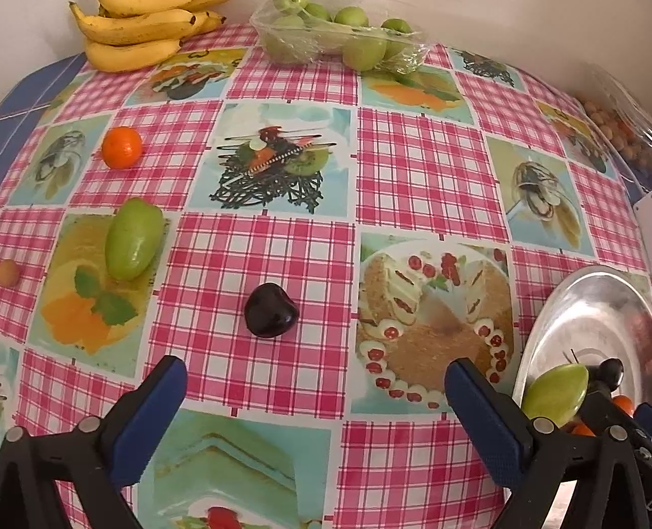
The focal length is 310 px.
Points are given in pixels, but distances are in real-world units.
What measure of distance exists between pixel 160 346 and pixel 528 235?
0.283 m

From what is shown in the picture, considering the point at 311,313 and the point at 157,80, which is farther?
the point at 157,80

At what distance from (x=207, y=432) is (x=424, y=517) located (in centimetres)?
14.0

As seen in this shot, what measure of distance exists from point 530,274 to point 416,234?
100 mm

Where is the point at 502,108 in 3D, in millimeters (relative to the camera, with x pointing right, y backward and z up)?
(205, -283, 180)

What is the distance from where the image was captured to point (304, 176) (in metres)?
0.222

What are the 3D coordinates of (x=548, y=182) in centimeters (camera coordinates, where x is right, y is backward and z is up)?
(22.2, -24.3, 8.1)

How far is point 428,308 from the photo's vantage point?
0.189 metres

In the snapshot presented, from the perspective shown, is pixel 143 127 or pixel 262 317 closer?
pixel 262 317

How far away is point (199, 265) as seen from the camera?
0.622 ft

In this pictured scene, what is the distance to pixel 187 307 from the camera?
17.8 cm

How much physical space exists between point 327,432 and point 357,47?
0.318m

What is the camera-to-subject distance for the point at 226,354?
6.66 inches

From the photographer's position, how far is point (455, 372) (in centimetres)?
9.9

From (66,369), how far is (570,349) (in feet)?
1.219

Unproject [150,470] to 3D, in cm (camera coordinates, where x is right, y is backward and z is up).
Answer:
(-10.4, -13.4, -12.4)

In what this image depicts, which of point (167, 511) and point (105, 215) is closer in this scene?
point (167, 511)

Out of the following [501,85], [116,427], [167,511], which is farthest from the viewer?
[501,85]

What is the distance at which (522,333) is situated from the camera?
0.185m

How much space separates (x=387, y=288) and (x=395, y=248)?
0.029m

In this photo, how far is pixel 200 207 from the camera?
0.678ft

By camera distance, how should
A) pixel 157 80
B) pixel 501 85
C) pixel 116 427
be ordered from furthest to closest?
pixel 501 85 > pixel 157 80 > pixel 116 427

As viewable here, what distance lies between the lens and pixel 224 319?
178 mm
